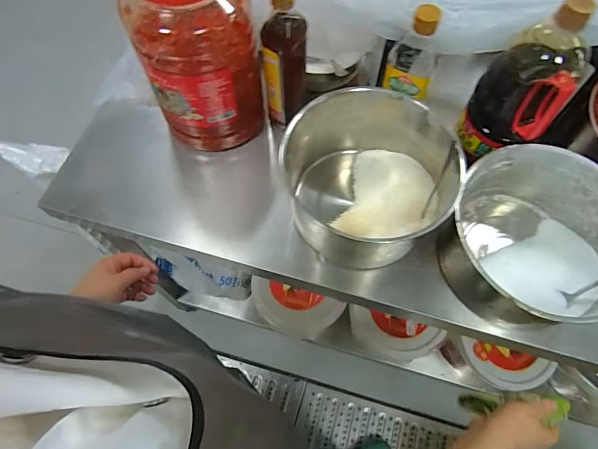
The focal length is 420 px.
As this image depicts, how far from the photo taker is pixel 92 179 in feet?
2.239

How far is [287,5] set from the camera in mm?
523

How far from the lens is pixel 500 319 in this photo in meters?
0.569

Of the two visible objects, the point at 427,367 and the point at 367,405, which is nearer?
the point at 427,367

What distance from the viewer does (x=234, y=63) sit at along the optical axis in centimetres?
55.8

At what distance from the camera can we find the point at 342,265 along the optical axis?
603 mm

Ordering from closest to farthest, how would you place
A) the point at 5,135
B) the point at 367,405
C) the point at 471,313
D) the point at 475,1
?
the point at 475,1 → the point at 471,313 → the point at 367,405 → the point at 5,135

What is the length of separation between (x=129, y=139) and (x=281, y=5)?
1.161 ft

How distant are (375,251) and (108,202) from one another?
0.421 metres

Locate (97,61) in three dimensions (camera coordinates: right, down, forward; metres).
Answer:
(-1.151, -0.937, 2.430)

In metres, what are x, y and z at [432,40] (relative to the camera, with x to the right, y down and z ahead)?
(0.177, -0.245, 0.537)

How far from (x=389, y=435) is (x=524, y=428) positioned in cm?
87.2

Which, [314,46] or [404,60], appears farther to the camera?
[314,46]

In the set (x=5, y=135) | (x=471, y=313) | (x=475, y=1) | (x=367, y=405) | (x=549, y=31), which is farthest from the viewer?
(x=5, y=135)

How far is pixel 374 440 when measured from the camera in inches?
47.83

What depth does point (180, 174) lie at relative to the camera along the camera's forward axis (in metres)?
0.689

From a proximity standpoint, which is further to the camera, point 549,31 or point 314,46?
point 314,46

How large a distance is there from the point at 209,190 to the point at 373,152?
0.272m

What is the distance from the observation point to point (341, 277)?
0.605 m

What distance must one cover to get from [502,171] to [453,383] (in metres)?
0.731

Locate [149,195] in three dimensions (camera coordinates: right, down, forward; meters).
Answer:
(-0.236, -0.047, 0.678)

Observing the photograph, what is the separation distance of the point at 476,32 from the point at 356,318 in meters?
0.683

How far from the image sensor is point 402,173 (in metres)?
0.638
